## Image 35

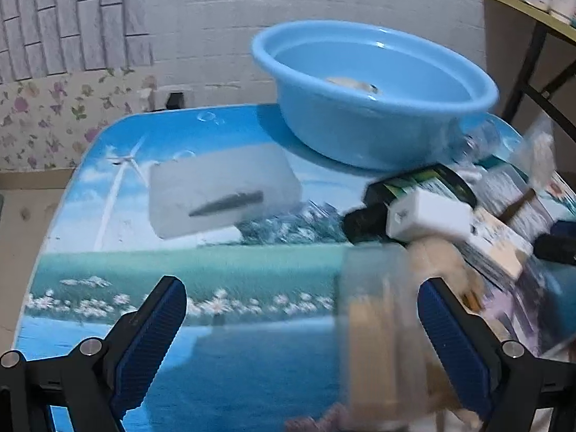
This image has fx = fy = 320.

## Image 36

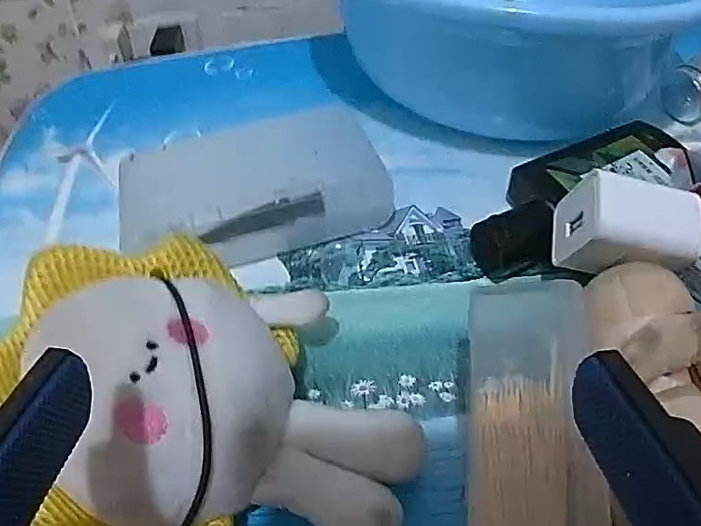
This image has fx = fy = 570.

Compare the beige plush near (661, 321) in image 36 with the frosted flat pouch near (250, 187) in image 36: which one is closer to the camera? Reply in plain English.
The beige plush, I think.

